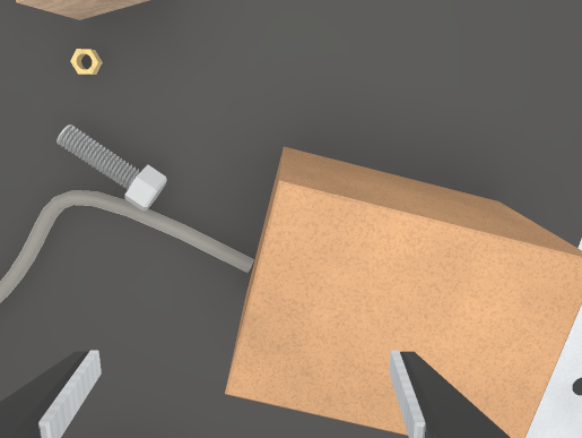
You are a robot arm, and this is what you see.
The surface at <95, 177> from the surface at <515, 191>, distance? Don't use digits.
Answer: One hundred eighty-one millimetres
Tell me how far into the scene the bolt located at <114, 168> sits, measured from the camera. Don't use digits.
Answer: Two hundred nine millimetres
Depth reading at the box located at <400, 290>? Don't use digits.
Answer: One hundred fifty-two millimetres
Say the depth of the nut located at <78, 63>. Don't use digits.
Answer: Two hundred five millimetres
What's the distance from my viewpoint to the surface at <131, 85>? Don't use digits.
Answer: Two hundred eleven millimetres
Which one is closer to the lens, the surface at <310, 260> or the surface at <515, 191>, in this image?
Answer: The surface at <310, 260>
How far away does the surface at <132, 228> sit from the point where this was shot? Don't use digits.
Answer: Two hundred twenty-seven millimetres
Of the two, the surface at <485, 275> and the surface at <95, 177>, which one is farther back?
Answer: The surface at <95, 177>
